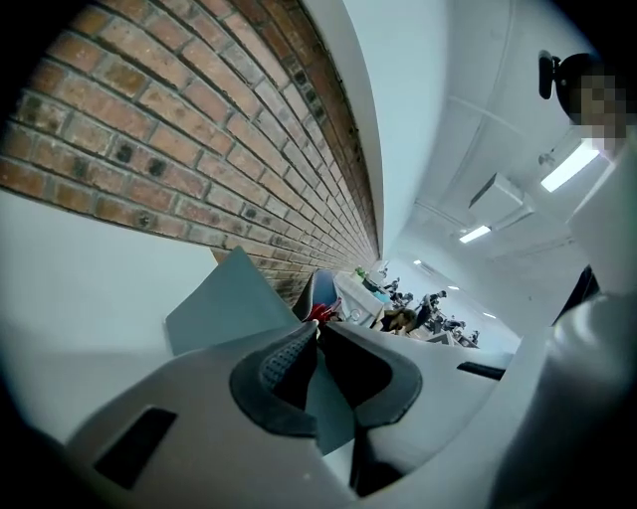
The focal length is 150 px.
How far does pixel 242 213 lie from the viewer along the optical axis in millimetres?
434

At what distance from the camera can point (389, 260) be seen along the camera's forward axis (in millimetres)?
5255

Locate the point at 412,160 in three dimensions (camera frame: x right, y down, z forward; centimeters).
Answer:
(80.0, -78.7, 106.4)

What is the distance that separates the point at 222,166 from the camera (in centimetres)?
31.0

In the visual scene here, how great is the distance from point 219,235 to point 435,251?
5290mm

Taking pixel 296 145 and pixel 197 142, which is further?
pixel 296 145

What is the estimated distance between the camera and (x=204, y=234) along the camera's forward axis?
369 millimetres

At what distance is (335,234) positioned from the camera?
1070 millimetres

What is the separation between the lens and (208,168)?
0.286m

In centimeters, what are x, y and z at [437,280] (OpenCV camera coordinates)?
(414.4, 104.3, 447.4)

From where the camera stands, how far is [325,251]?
1102mm

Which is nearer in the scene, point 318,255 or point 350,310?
point 318,255

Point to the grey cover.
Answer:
(221,302)

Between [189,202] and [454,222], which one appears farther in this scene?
[454,222]

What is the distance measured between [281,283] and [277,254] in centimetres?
25.4

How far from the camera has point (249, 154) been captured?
344 millimetres

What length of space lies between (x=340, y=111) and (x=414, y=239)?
4925 mm

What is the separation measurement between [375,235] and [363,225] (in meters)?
0.829
